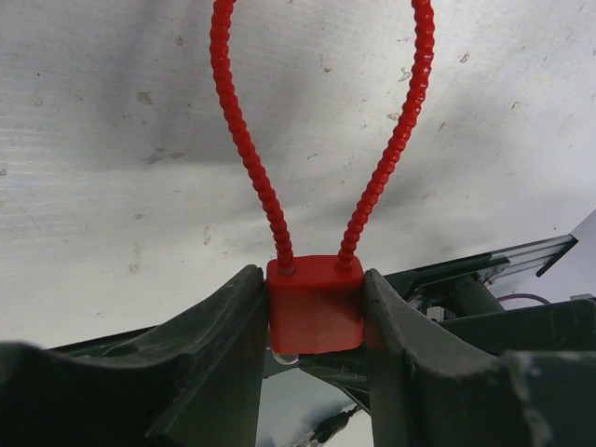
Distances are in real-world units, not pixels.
**Question:** How far is it from the spot at pixel (156, 105) over to the spot at pixel (235, 134)?
**Answer:** 43 millimetres

**Question:** what depth is the spot at pixel (545, 73) at
**Answer:** 239 millimetres

**Question:** Estimate the camera's range to the spot at pixel (563, 274).
**Answer:** 640 millimetres

**Question:** How far is the spot at pixel (156, 105) from where the picture was taken?
**Answer:** 146 millimetres

**Question:** What is the distance between the camera and the spot at pixel (242, 232)?
**Answer:** 221 millimetres

**Question:** checking depth order, the spot at pixel (529, 143) or the spot at pixel (434, 151) nearer the camera?
**Answer:** the spot at pixel (434, 151)

